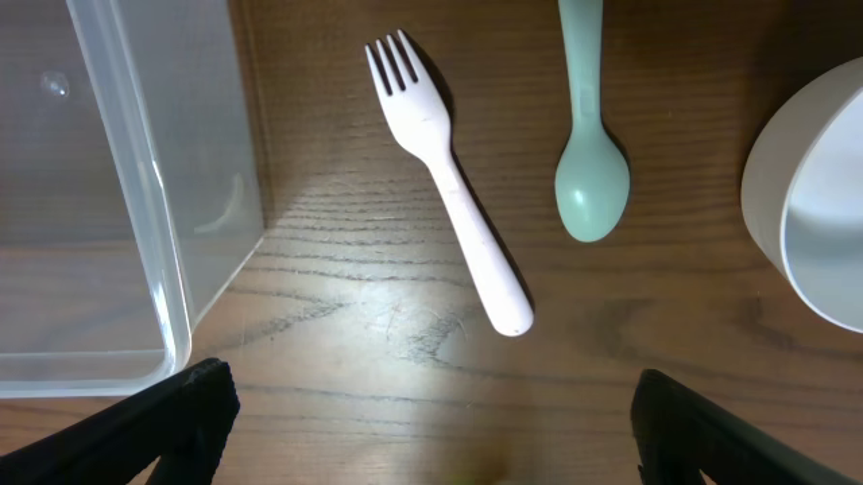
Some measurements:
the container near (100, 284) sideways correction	Left by 17.6 centimetres.
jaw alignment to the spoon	Right by 7.3 centimetres / up by 1.5 centimetres.
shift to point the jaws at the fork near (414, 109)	Left by 0.6 centimetres / up by 4.5 centimetres.
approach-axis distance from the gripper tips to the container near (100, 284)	12.8 centimetres.
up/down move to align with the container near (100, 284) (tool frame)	Down by 4.6 centimetres.
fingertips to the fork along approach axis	12.0 centimetres.
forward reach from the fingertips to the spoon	11.9 centimetres.
